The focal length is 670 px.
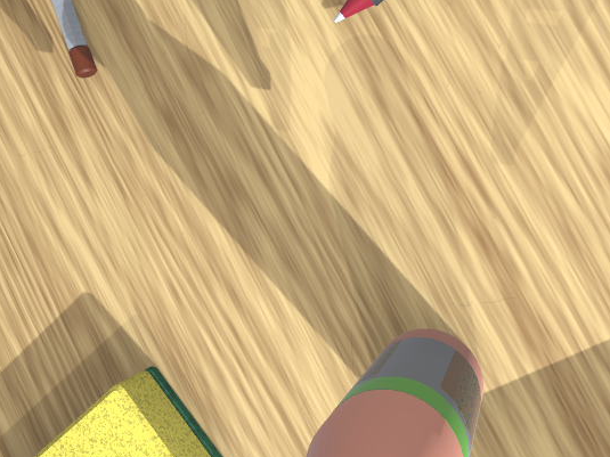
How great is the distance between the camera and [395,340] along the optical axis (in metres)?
0.274

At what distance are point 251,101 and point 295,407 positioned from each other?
135 millimetres

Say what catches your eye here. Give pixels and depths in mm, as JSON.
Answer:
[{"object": "pencil", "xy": [65, 10], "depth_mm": 308}, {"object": "bottle", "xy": [403, 421], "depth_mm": 182}]

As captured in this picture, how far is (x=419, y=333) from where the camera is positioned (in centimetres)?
26.9

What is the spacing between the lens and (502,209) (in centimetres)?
26.2

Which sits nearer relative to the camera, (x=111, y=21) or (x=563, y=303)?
(x=563, y=303)

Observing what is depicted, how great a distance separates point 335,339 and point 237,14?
14.7 cm

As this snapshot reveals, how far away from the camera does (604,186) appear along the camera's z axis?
0.249m

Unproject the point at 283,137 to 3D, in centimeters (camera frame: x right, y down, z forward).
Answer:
(-0.9, -3.9, 28.9)

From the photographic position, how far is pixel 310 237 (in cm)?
28.9

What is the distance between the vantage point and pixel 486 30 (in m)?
0.258

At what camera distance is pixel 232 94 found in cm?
29.5

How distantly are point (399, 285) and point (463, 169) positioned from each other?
0.178 ft

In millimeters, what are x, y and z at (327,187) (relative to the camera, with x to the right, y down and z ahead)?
(10, -17, 284)

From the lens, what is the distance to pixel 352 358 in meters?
0.287

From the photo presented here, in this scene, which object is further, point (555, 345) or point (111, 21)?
point (111, 21)

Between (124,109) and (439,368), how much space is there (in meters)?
0.185
